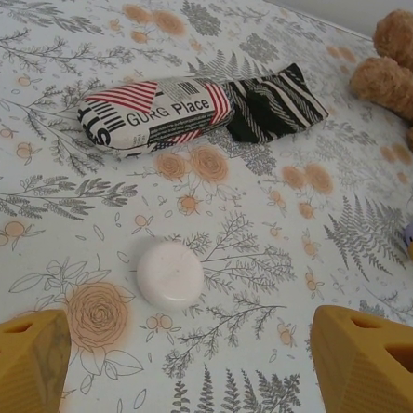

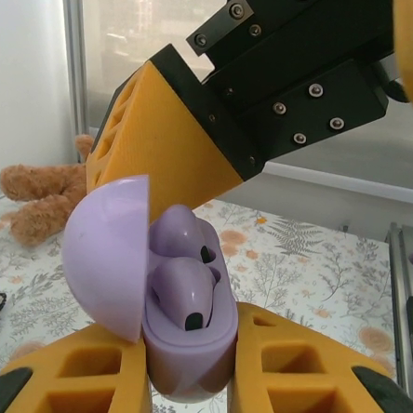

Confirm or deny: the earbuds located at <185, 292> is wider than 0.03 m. No.
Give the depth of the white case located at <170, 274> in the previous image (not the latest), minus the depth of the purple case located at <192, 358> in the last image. 0.182 m.
